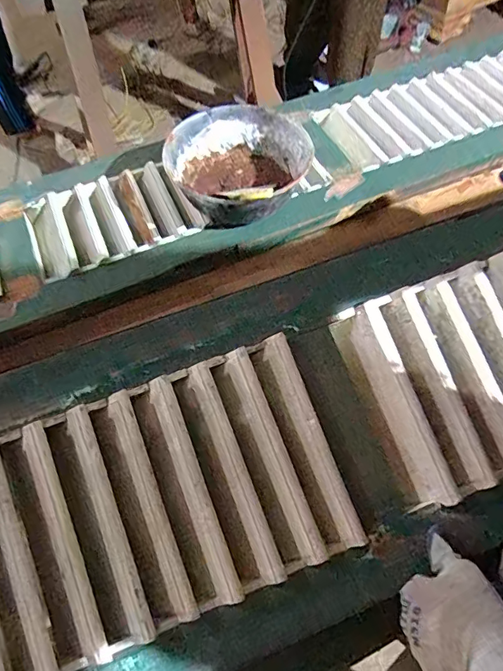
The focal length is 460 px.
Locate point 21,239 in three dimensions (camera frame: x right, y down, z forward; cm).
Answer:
(-35.0, -14.5, 70.8)

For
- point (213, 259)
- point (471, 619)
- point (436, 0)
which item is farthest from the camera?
point (436, 0)

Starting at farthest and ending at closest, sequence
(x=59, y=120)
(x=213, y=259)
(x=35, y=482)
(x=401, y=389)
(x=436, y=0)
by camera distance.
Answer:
(x=436, y=0)
(x=59, y=120)
(x=213, y=259)
(x=401, y=389)
(x=35, y=482)

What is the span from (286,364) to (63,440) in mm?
232

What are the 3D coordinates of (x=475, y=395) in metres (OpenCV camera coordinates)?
(0.236, 0.063, 0.489)

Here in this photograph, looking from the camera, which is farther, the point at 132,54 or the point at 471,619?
the point at 132,54

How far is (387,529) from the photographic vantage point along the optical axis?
0.456 m

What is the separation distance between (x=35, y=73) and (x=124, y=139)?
2.394 ft

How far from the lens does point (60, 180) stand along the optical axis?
79.4cm

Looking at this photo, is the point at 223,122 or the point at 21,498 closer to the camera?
the point at 21,498

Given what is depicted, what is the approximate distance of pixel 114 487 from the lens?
0.446m

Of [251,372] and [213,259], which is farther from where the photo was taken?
[213,259]

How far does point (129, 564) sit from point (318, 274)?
344mm

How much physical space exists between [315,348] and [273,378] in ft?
0.179

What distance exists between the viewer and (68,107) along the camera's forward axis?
6.819ft

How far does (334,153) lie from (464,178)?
23.1 cm

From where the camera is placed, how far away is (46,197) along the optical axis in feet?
2.472

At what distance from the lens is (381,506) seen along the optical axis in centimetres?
46.4

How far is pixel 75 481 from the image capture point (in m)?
0.455

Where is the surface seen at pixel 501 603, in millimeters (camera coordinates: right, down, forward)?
(197, 211, 365)

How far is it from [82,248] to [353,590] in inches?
24.91

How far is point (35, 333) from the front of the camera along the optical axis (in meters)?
0.646

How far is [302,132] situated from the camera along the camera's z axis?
27.48 inches
